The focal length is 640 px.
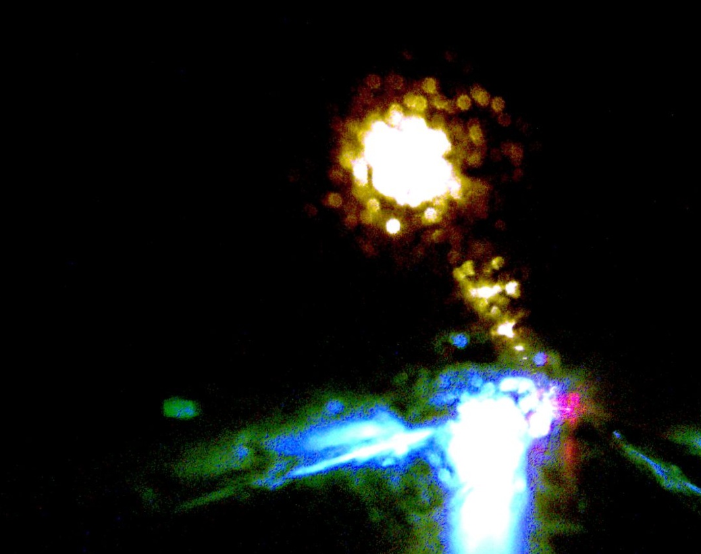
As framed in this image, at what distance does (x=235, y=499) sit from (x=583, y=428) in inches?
704

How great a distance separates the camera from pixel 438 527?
717cm

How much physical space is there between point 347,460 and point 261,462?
223 centimetres

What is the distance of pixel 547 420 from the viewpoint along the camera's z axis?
24812mm

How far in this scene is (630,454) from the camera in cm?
1446

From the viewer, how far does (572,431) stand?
962 inches

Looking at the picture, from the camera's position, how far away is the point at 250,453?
14.8 meters

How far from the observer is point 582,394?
968 inches

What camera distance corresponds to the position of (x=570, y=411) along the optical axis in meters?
24.5

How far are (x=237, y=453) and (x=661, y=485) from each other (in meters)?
8.73

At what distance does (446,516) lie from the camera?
787 cm

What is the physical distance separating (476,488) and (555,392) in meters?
16.1

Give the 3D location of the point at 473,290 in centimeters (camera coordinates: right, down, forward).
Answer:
(365, 32, 1979)

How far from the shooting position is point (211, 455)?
13279 mm

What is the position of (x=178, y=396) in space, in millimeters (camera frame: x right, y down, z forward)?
(-3033, 2170, 12707)

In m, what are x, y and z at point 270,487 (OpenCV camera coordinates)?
(-1.46, 3.66, 11.77)
